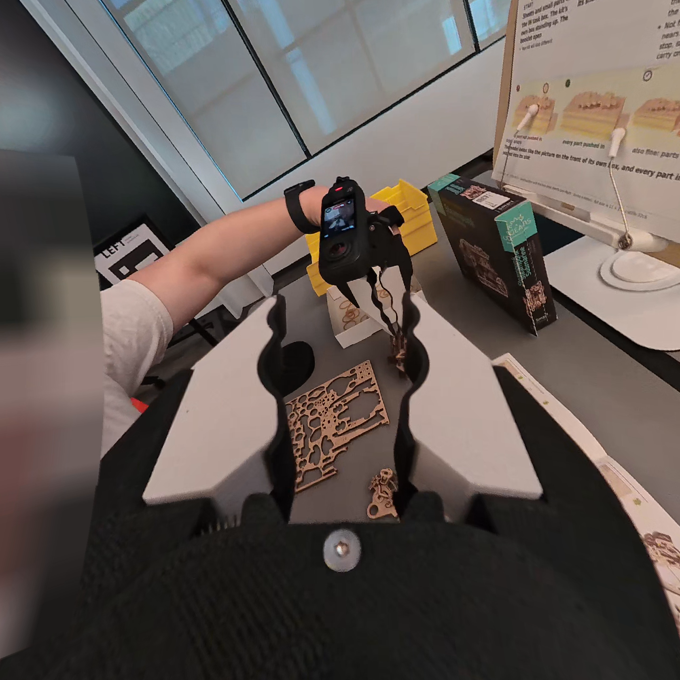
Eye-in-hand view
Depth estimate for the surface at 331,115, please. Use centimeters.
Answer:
256.7 cm
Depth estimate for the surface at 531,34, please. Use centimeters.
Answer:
32.1 cm
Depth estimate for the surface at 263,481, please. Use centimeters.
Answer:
7.3 cm
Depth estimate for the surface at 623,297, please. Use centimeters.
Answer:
37.0 cm
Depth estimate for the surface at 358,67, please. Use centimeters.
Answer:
241.5 cm
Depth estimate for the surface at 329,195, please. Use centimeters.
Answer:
33.2 cm
